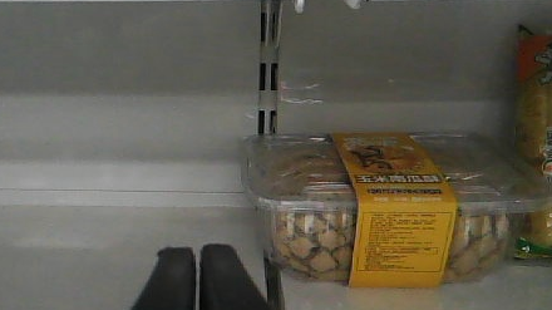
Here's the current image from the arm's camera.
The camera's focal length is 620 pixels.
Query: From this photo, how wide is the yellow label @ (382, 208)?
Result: 7.3 centimeters
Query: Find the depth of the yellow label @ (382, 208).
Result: 47.1 centimeters
